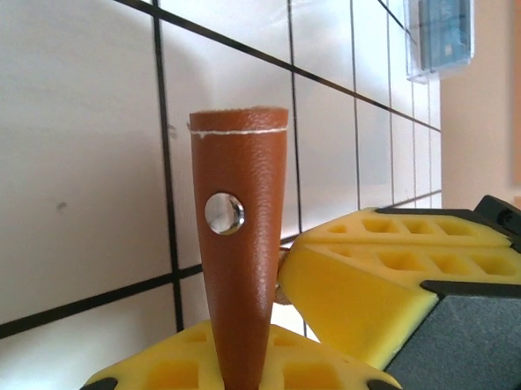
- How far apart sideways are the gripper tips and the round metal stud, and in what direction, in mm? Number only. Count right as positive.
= -3
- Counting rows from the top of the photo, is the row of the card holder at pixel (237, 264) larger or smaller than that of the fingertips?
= smaller
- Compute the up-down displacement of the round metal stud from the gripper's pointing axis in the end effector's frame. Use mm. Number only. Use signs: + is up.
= +50
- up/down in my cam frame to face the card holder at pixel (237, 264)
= up
